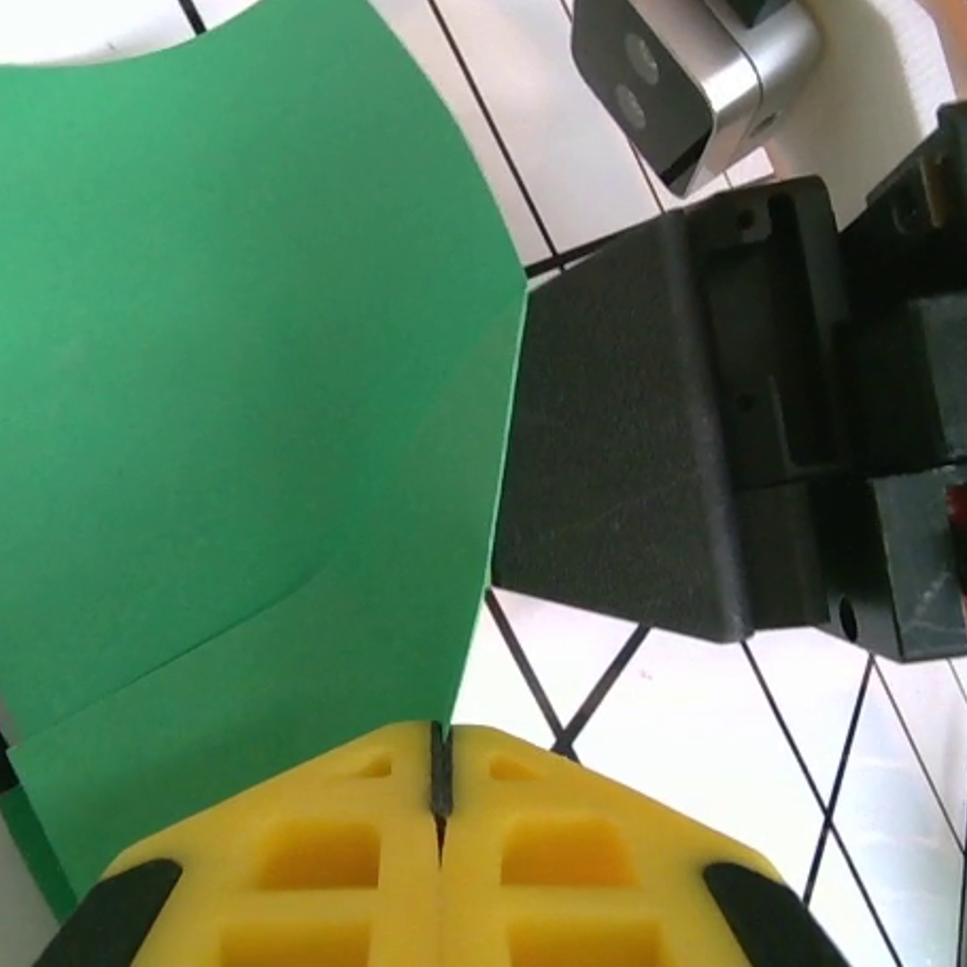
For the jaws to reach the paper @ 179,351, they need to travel 2 in left, 1 in up and 2 in forward.
